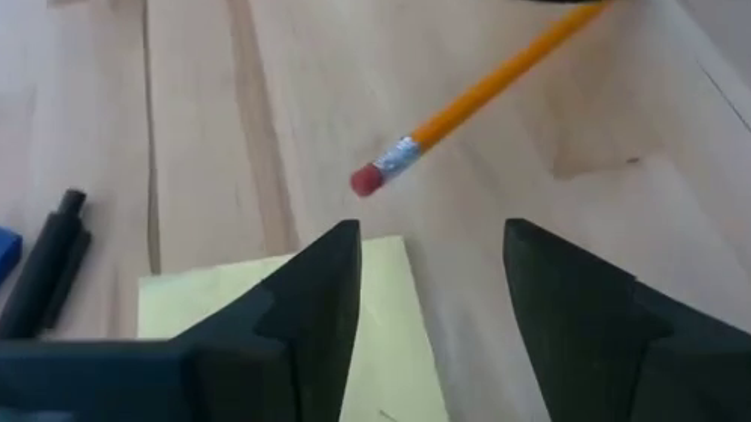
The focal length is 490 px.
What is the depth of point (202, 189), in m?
0.17
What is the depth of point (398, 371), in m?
0.13
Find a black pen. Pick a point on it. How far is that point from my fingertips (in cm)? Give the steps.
Where the fingertips would meet: at (434, 241), depth ≈ 11.0 cm
Black pen: at (45, 264), depth ≈ 14.6 cm
Forward = object depth - fingertip depth = 14.6 - 11.0 = 3.6 cm
Right of the fingertips ≈ -11.4 cm
Down from the fingertips ≈ 1.4 cm
Distance = sqrt(forward^2 + right^2 + down^2) = sqrt(3.6^2 + (-11.4)^2 + 1.4^2) = 12.0 cm
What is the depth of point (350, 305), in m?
0.09
